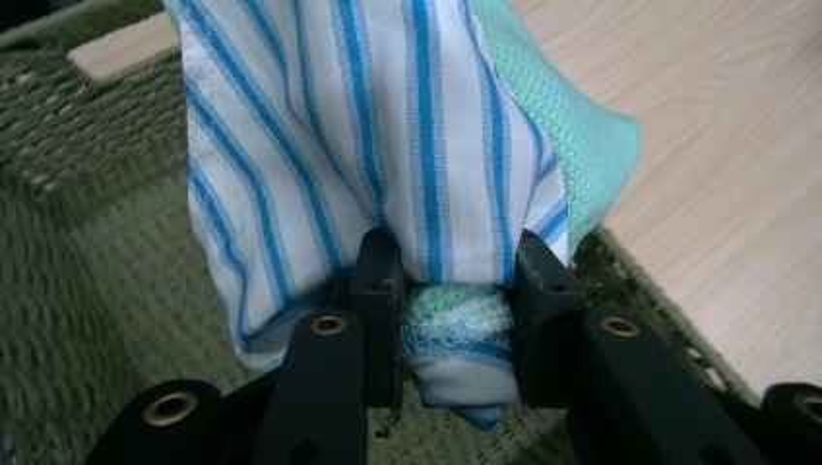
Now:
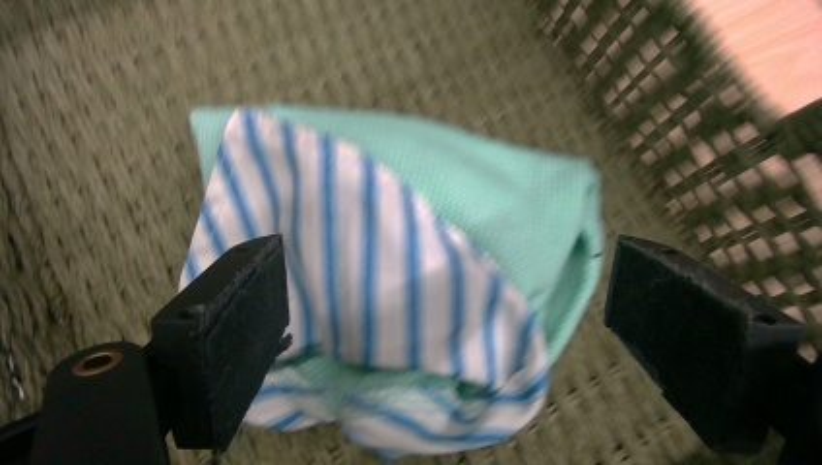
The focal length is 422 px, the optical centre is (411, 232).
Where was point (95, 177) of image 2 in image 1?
[152, 298]
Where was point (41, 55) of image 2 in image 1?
[108, 223]
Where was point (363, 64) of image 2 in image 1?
hidden
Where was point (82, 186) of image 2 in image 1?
[144, 306]
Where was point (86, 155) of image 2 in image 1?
[144, 285]
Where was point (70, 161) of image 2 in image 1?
[135, 290]
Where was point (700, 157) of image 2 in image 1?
hidden
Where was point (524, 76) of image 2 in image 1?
hidden
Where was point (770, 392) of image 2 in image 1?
on the gripper
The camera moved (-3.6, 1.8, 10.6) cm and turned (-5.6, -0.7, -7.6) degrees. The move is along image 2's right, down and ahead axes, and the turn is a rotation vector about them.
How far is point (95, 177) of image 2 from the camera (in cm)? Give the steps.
In image 1: (152, 298)
Lens distortion: small
Without the rotation = (152, 298) rotated by (5.6, 0.7, 7.6) degrees = (157, 222)
Parallax in x = 157 - 95 = 62 px
Pixels from centre = 157 - 411 = -254 px
Depth = (focal length × move right - pixels from centre × move ahead) / parallax = (422 × (-3.6) - (-254) × 10.6) / 62 = (-1519.2 - (-2692.4)) / 62 = 1173.2 / 62 = 18.9 cm
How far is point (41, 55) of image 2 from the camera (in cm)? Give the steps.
In image 1: (108, 223)
Lens distortion: small
Without the rotation = (108, 223) rotated by (5.6, 0.7, 7.6) degrees = (119, 142)
Parallax in y = 142 - 55 = 87 px
Pixels from centre = 142 - 232 = -90 px
Depth = (focal length × move down - pixels from centre × move ahead) / parallax = (422 × 1.8 - (-90) × 10.6) / 87 = (759.6 - (-954)) / 87 = 1713.6 / 87 = 19.7 cm
